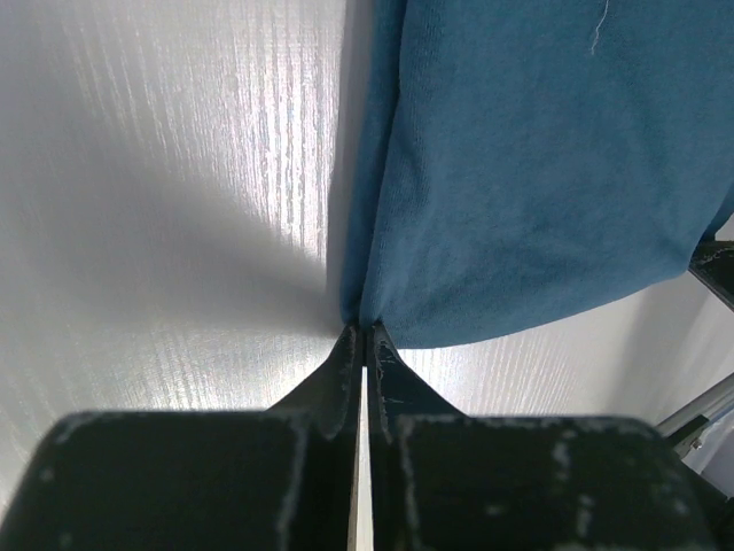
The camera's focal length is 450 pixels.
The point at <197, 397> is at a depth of 0.130 m.
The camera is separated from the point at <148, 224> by 0.100 m.
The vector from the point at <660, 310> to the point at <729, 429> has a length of 0.558 m.
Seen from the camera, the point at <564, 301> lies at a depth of 0.201 m.
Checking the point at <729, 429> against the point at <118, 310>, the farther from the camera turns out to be the point at <729, 429>.
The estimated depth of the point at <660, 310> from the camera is 0.285 m.
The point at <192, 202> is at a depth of 0.102 m.
